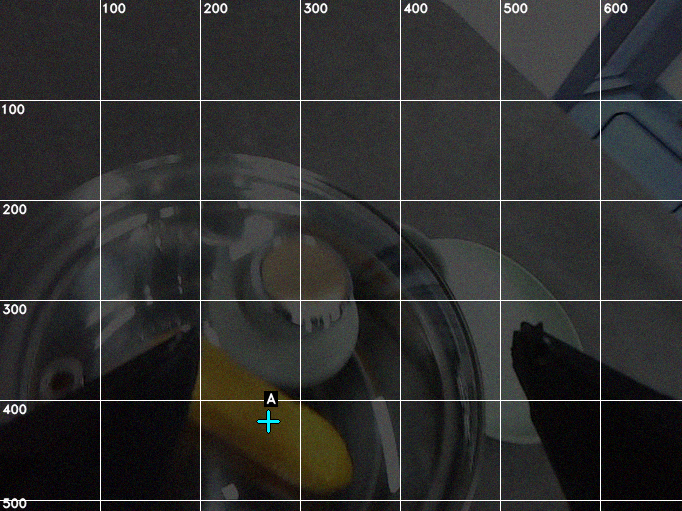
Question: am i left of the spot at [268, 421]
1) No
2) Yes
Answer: 1

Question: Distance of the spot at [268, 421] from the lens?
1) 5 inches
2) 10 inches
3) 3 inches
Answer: 2

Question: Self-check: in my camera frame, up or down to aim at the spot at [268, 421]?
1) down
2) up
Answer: 1

